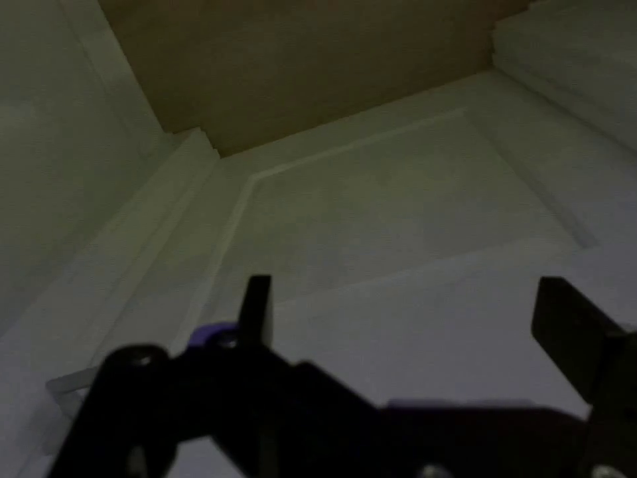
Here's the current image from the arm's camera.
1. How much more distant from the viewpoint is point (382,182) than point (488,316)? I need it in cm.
38.4cm
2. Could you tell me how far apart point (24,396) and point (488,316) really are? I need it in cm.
50.8cm
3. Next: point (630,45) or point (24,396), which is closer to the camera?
point (24,396)
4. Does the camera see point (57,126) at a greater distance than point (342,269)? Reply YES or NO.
YES
